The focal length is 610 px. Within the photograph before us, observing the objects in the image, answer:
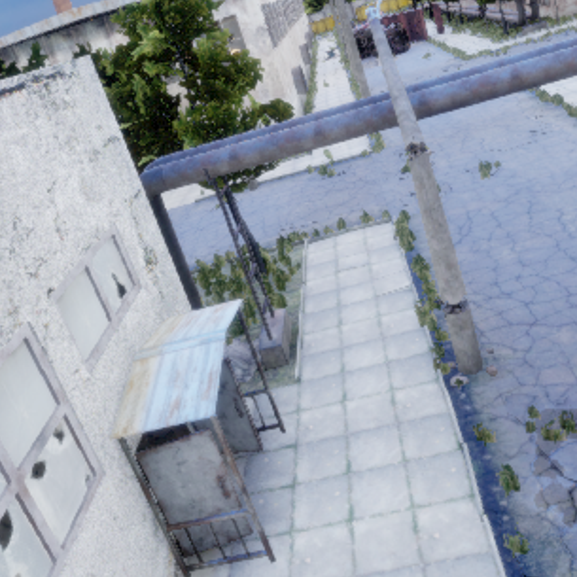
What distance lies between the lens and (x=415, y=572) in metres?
9.22

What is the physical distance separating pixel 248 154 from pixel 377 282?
614 cm

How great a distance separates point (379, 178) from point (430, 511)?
17.0 m

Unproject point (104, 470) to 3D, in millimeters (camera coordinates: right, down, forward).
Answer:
(-2506, 2412, 8768)

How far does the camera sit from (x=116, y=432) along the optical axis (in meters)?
9.01

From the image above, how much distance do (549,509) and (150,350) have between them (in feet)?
21.5

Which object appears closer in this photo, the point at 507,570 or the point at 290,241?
the point at 507,570

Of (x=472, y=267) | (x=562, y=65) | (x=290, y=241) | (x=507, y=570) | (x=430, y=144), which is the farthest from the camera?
(x=430, y=144)

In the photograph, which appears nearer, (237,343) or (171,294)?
(171,294)

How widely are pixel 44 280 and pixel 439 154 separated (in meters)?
20.5

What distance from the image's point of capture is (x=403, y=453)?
442 inches

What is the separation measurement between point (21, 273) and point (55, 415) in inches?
72.2

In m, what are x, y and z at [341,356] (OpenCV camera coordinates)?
(1.24, 1.49, 14.43)

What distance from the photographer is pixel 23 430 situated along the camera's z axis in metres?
15.1

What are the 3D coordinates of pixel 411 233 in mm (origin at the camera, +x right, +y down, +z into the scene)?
(3776, -1769, 18417)

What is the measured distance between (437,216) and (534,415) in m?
3.87

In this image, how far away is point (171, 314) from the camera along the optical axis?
1231 cm

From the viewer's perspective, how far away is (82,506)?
8189 millimetres

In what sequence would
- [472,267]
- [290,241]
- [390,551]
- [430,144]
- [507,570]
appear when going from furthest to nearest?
[430,144] > [290,241] > [472,267] > [390,551] > [507,570]

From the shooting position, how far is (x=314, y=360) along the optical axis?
14626 millimetres

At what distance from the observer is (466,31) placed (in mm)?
56372

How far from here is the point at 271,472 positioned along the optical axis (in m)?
11.9
